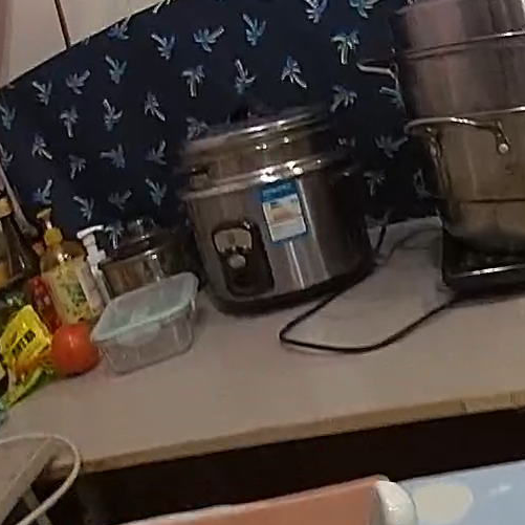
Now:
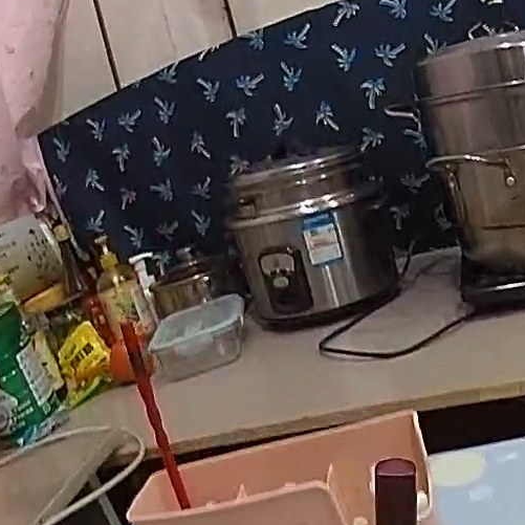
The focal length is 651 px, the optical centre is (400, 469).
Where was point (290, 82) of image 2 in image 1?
[253, 35]
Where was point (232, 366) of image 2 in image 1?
[184, 357]
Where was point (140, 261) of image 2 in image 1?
[90, 235]
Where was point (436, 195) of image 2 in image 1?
[415, 160]
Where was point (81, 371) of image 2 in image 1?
[22, 361]
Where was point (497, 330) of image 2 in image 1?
[485, 321]
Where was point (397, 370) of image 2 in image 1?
[369, 368]
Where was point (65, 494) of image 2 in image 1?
out of view
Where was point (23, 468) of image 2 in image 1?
out of view
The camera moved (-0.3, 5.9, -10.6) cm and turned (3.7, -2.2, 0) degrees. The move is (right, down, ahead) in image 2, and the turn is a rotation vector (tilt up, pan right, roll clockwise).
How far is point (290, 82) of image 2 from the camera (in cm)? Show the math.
Match in image 1: (253, 35)
Lens distortion: too large to triangulate
Depth by eye ≈ 102.5 cm
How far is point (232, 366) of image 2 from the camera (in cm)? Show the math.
Match in image 1: (184, 357)
Lens distortion: too large to triangulate
Depth by eye ≈ 93.1 cm
